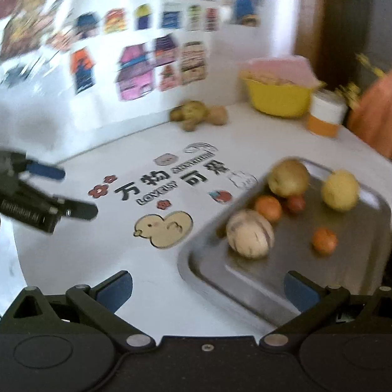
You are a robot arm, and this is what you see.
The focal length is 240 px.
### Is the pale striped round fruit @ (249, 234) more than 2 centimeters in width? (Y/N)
Y

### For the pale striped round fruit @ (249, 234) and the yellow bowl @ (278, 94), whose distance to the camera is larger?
yellow bowl

